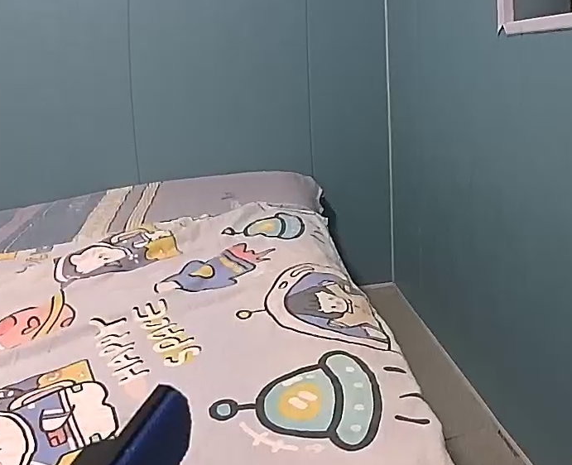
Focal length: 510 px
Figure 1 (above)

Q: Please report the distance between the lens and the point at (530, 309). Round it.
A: about 0.87 metres
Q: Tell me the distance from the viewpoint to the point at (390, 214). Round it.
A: about 1.81 metres
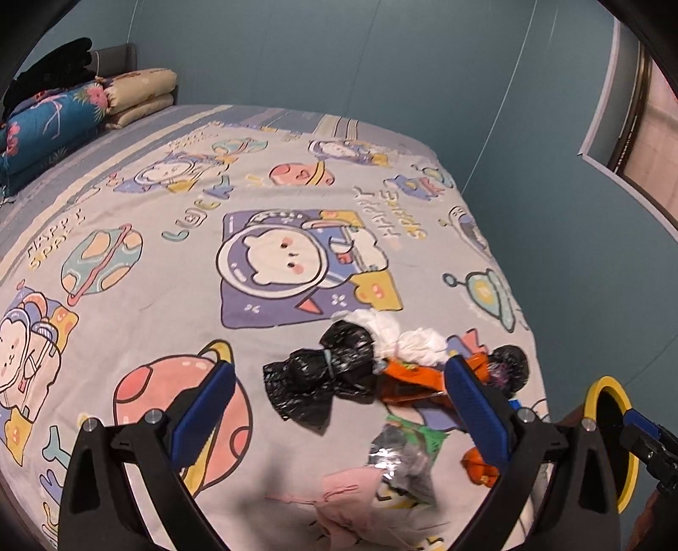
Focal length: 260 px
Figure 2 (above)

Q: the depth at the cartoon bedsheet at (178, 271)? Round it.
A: about 0.32 metres
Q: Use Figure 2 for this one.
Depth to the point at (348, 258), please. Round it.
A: about 0.41 metres
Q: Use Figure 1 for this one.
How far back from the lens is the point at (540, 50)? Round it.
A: about 0.74 metres
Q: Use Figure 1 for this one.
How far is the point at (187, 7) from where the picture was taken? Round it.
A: about 1.56 metres
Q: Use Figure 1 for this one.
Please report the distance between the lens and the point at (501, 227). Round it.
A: about 0.97 metres
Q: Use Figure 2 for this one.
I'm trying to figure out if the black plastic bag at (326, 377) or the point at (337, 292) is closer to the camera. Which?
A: the black plastic bag at (326, 377)
